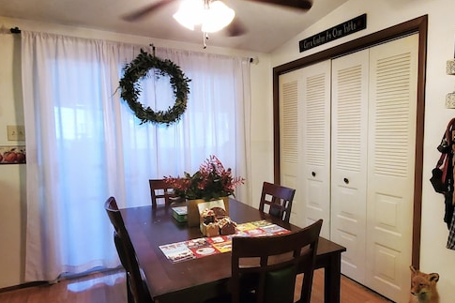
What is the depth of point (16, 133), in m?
2.721
